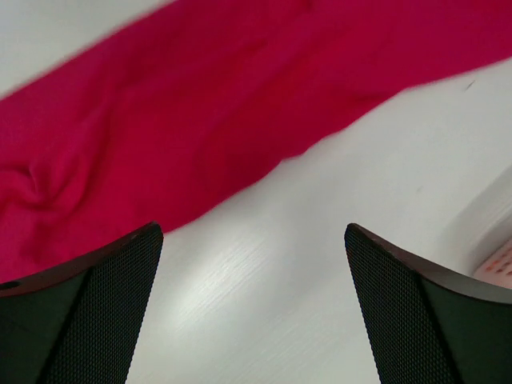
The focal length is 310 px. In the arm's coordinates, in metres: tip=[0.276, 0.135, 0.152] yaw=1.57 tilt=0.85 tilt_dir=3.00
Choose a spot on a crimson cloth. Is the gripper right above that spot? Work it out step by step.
Crimson cloth: at (182, 108)
Going straight down, the gripper lands at: (229, 206)
Gap right in the image ~ -0.040 m
Gap up in the image ~ 0.081 m
Image right, in the arm's axes = (cos(yaw), sin(yaw)) = (cos(1.57), sin(1.57)) = (0.001, 1.000)
Image up, in the arm's axes = (-sin(yaw), cos(yaw)) = (-1.000, 0.001)
Move = gap right * image right + gap up * image up = -0.040 * (0.001, 1.000) + 0.081 * (-1.000, 0.001) = (-0.081, -0.040) m
New position = tip + move = (0.276, 0.135) + (-0.081, -0.040) = (0.195, 0.095) m
Length of the move = sqrt((-0.081)**2 + (-0.040)**2) = 0.090 m
Lined up (within 0.02 m)? 0.090 >= 0.02, so no
